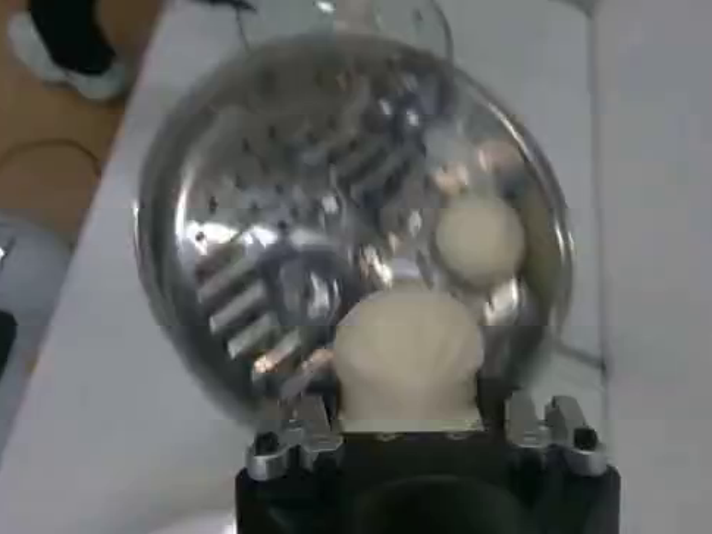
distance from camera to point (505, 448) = 12 cm
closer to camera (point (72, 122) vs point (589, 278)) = point (589, 278)
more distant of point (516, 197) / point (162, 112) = point (162, 112)
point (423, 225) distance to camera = 39 cm
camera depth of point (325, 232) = 38 cm
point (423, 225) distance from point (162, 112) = 36 cm
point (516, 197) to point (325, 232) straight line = 15 cm
